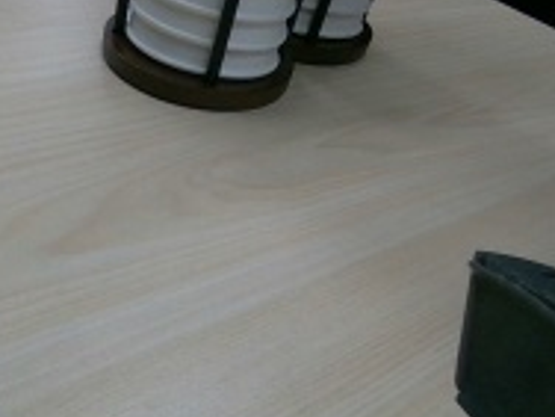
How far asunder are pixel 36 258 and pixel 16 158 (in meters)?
0.060

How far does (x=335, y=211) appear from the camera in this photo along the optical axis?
28.9 centimetres

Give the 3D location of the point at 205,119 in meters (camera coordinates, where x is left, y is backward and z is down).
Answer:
(0.037, -0.319, -0.044)

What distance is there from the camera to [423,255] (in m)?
0.284

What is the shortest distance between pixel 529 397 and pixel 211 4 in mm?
251

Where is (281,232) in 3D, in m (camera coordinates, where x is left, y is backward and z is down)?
(-0.001, -0.267, 0.010)

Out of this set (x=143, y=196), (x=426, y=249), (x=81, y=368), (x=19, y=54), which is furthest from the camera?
(x=19, y=54)

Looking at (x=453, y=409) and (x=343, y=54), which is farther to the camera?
(x=343, y=54)

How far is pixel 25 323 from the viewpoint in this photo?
0.190 metres

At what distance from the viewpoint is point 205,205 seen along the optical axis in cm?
26.5

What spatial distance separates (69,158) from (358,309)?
0.132m

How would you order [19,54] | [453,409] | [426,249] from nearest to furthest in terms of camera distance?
[453,409], [426,249], [19,54]

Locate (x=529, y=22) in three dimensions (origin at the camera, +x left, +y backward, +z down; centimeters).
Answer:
(-21.1, -59.9, -15.8)

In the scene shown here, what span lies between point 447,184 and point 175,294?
170 millimetres

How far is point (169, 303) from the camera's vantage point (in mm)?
217

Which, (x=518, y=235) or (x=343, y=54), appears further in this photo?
(x=343, y=54)

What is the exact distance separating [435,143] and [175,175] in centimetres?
16.0

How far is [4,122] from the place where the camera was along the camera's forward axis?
26.9cm

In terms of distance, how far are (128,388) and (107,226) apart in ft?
0.241

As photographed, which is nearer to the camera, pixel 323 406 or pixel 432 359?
pixel 323 406

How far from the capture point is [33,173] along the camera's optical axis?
249mm

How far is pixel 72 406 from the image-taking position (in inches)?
6.82

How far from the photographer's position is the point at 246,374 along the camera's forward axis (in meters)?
0.203
